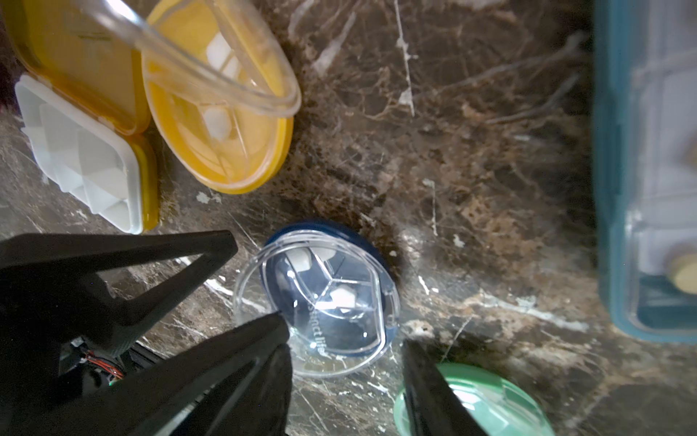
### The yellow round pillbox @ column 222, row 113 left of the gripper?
Yes

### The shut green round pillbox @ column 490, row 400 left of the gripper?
No

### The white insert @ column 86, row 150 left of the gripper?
Yes

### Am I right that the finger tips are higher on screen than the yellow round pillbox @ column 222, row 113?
No

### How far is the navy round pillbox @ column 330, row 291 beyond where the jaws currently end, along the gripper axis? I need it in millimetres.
Roughly 37 mm

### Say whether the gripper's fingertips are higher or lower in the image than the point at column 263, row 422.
Higher

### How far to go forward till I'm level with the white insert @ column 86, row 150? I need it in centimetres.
Roughly 8.1 cm

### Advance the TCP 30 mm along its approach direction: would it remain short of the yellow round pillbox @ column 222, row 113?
Yes

